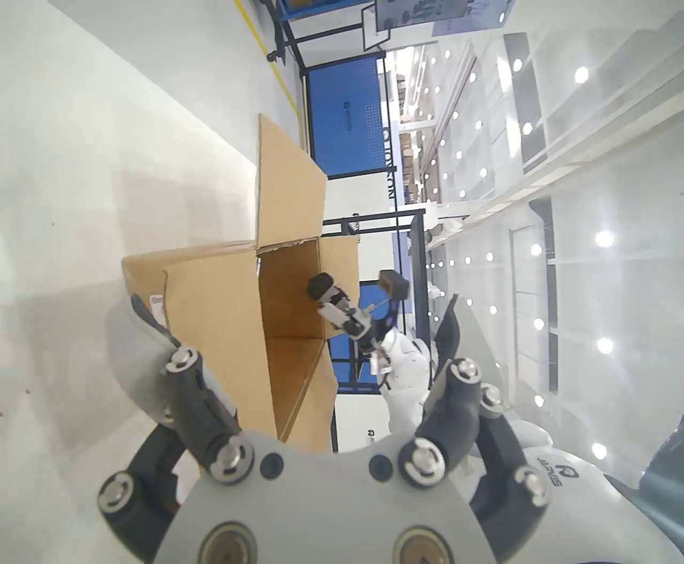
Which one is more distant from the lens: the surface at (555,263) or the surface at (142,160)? That would be the surface at (555,263).
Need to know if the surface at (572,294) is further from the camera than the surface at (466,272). No
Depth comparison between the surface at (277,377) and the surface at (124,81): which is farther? It would be the surface at (277,377).
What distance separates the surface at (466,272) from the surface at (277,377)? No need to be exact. My estimate is 6.6 m.
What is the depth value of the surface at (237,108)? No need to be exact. Somewhere near 1.7 m.
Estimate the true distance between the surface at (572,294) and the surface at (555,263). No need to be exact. Roughly 0.6 m.
